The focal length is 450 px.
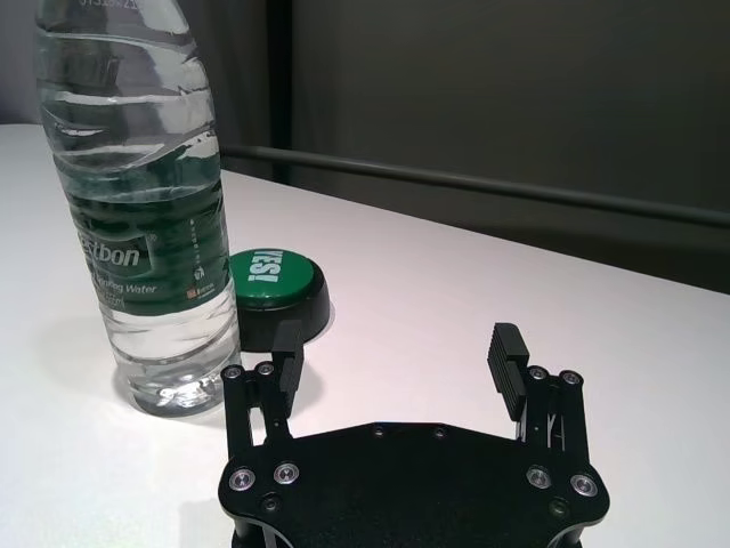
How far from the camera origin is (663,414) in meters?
0.251

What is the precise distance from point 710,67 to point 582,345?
63.2cm

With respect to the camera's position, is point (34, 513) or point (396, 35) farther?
point (396, 35)

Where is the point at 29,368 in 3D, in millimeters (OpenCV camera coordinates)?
(-205, 54, 269)

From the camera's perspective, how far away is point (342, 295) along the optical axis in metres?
0.351

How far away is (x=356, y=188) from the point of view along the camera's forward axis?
3.176 ft

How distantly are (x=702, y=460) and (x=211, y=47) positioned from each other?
928 mm

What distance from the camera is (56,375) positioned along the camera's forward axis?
26.5cm

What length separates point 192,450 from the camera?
0.720 feet

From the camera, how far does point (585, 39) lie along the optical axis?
697 millimetres

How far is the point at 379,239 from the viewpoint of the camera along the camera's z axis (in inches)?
17.24

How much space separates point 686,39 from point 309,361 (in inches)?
29.59

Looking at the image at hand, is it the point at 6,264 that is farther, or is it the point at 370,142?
the point at 370,142

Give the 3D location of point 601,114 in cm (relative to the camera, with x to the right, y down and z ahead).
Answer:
(38.9, -27.3, 74.1)

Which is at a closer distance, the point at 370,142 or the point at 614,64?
the point at 614,64

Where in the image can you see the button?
(276, 289)

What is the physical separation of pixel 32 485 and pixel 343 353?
6.64 inches

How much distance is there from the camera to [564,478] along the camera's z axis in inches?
3.99

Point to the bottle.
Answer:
(143, 206)
